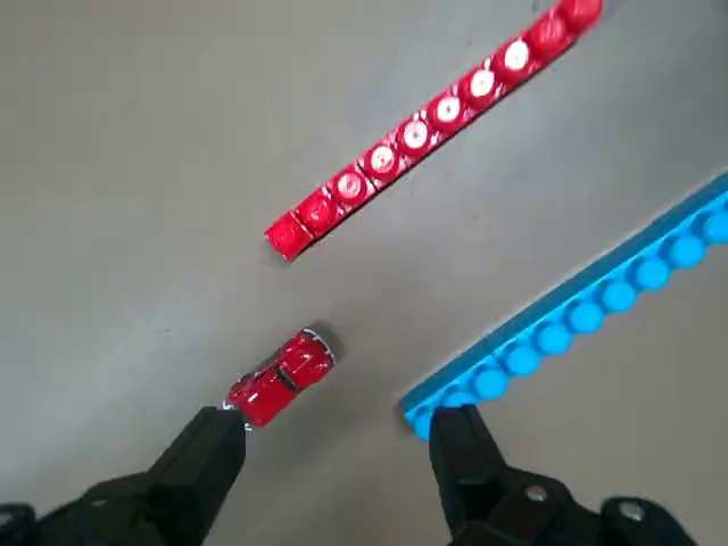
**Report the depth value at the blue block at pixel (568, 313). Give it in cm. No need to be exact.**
36cm

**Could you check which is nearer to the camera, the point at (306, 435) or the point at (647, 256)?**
the point at (647, 256)

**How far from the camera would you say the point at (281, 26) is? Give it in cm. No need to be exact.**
37cm

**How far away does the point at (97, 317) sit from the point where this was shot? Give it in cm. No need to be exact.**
41cm

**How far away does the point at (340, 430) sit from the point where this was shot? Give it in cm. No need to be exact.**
43cm

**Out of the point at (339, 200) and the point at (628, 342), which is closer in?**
the point at (339, 200)

